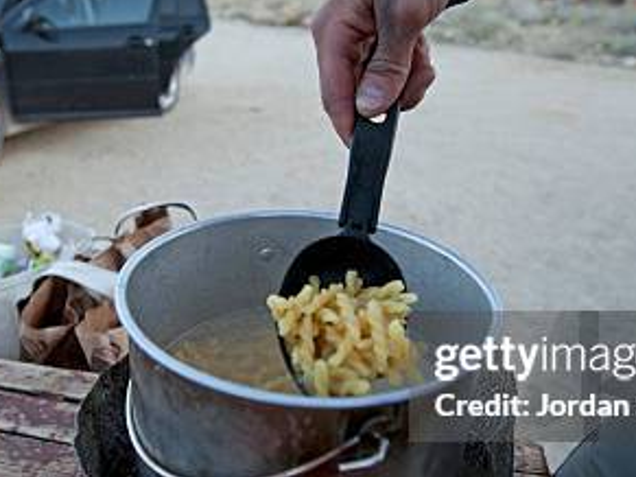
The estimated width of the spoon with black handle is five centimetres.
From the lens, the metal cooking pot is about thirty-seven centimetres away.
